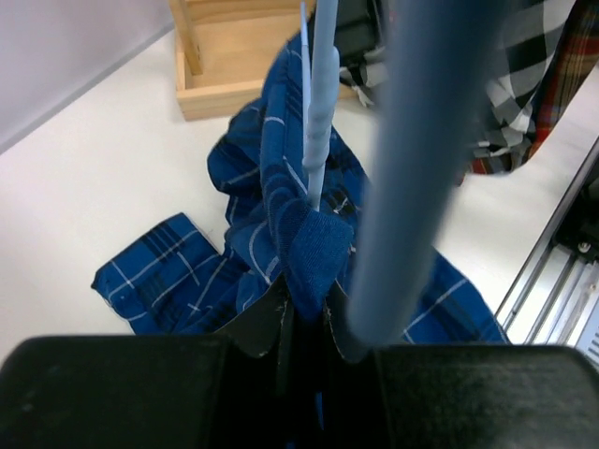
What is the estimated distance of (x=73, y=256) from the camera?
49.0 cm

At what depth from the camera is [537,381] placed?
0.131 feet

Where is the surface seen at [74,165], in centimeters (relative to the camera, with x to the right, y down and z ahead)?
(-35.1, -9.2, 55.3)

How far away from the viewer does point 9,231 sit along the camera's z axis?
0.507 meters

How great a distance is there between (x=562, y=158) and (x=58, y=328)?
29.09 inches

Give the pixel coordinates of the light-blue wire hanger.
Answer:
(323, 103)

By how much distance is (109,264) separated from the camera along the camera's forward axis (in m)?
0.472

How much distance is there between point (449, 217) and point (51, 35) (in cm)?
64.9

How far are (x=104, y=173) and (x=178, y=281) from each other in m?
0.221

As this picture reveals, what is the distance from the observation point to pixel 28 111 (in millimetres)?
585

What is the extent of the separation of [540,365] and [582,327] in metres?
0.519

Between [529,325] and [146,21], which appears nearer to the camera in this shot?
[529,325]

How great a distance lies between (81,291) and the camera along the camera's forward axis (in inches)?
18.50

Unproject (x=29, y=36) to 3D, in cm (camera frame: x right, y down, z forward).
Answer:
(-40.1, -27.5, 52.9)

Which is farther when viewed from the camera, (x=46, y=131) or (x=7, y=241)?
(x=46, y=131)

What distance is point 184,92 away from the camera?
541 mm

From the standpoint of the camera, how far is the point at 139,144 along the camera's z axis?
1.859ft

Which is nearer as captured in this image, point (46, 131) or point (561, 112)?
point (561, 112)

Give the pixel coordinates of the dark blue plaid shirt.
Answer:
[245,173]
